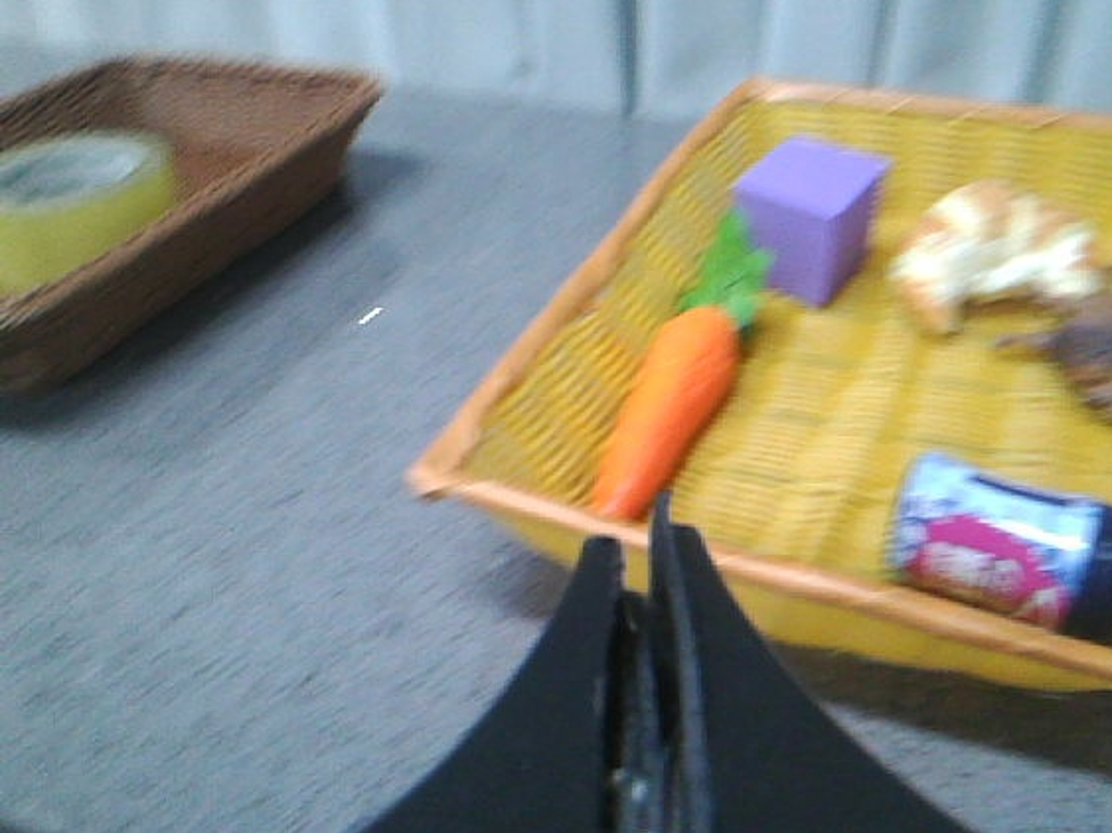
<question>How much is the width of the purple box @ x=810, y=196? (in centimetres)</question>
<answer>~7.5 cm</answer>
